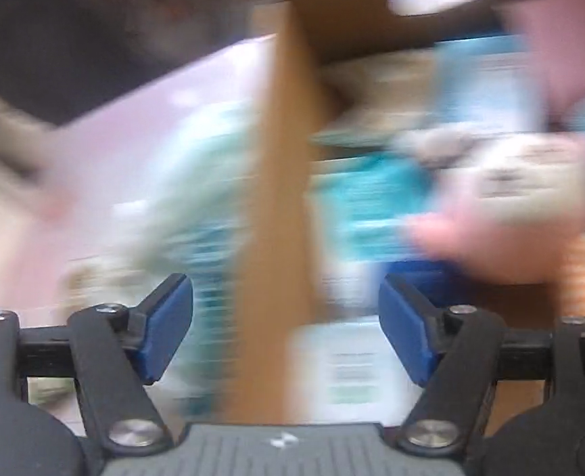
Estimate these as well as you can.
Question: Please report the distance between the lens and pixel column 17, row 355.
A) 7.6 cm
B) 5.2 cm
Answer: A) 7.6 cm

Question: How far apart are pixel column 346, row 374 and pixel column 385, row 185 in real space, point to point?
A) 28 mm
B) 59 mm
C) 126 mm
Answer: C) 126 mm

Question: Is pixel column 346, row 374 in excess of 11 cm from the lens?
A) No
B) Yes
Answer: B) Yes

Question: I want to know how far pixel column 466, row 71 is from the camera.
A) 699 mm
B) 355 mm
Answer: B) 355 mm

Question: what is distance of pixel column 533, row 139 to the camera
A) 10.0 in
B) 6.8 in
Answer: A) 10.0 in

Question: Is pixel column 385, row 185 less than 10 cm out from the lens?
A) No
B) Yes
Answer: A) No

